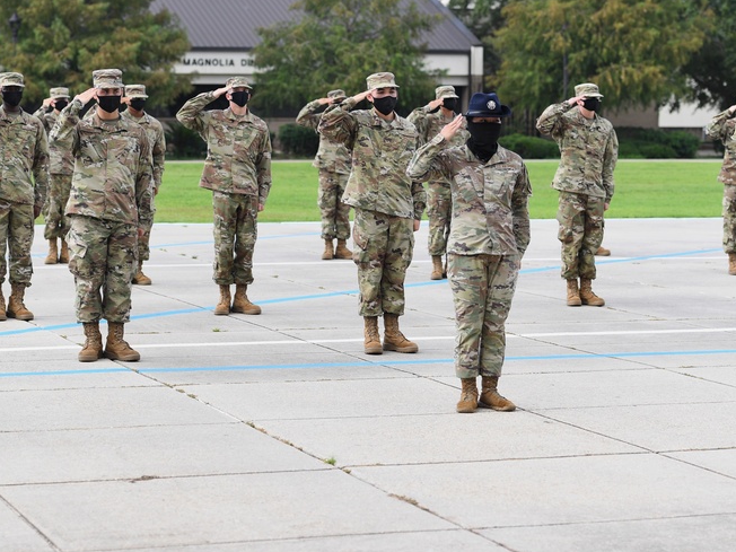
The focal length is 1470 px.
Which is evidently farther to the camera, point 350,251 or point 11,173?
point 350,251

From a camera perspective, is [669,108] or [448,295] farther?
[669,108]

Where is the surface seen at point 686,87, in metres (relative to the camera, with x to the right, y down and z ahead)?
(15.90, -9.41, 74.12)

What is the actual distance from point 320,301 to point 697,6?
66811 millimetres

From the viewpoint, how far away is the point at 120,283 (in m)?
11.4

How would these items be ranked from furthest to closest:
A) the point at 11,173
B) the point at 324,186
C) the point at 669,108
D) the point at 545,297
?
the point at 669,108 > the point at 324,186 > the point at 545,297 > the point at 11,173

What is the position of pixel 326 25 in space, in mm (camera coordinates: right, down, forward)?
(-1714, -10437, 61252)

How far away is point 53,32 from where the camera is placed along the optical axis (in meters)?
54.0

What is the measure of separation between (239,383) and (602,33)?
5705 cm

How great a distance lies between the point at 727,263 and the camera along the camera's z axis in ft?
65.4

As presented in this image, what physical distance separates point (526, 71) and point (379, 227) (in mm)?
55925

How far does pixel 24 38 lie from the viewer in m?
55.6

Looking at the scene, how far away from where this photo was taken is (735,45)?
252 ft

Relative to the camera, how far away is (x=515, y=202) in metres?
9.94

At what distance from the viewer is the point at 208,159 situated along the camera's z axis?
14.0 m

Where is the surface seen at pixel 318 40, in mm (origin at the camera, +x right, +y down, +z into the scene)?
(-1995, -9596, 59813)

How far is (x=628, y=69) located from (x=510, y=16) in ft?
22.9

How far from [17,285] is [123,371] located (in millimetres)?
3115

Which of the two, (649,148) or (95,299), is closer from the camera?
(95,299)

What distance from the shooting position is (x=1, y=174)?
1355 centimetres

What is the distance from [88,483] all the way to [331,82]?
171 ft

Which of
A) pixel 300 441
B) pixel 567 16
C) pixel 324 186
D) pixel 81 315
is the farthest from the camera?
pixel 567 16

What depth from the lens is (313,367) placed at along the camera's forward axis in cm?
1128
